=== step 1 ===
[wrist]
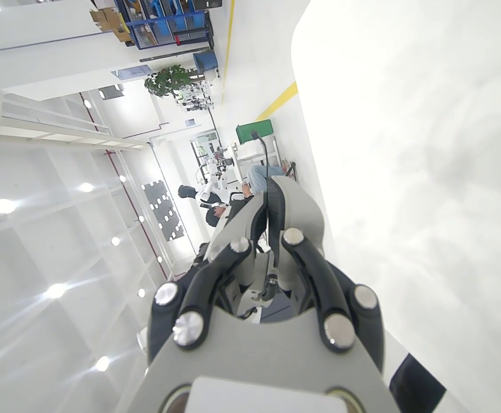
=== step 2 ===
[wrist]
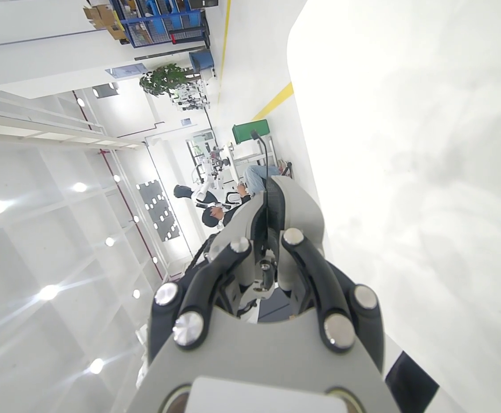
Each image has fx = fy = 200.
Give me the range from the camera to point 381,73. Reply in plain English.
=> Around 0.20m.
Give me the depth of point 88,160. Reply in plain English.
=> About 6.38m from the camera.
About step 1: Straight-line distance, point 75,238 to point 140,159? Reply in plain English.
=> roughly 2.98m
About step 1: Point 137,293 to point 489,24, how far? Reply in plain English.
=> About 8.21m.
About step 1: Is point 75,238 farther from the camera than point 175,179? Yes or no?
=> no
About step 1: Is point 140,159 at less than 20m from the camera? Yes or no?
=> yes
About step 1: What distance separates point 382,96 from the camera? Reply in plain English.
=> Estimated at 0.21m.
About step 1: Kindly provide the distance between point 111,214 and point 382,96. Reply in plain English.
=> Around 7.70m.
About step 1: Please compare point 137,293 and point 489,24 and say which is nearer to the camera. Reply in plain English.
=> Closer: point 489,24
